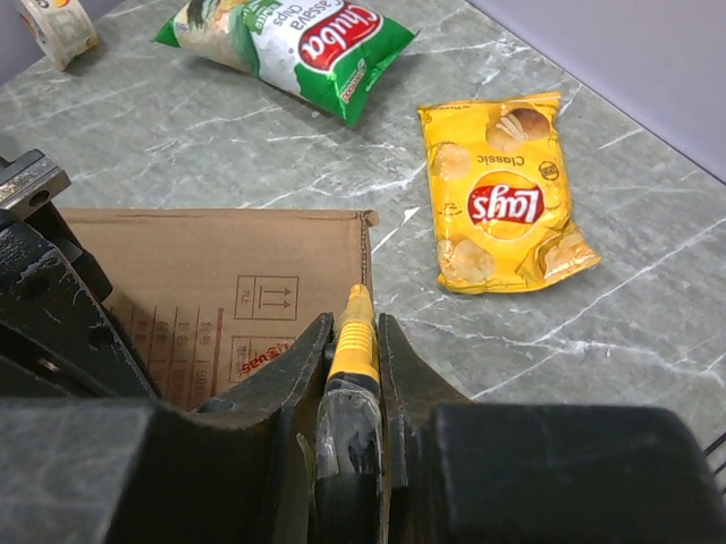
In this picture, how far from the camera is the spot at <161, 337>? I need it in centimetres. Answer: Approx. 20.3 centimetres
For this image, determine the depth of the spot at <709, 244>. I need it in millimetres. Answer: Approx. 502 millimetres
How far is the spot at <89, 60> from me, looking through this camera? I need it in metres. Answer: Approx. 0.583 metres
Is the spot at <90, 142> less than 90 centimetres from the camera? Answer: Yes
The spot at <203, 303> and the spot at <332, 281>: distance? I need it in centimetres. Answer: Approx. 6.1 centimetres
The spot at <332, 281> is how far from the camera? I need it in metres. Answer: Approx. 0.213 metres
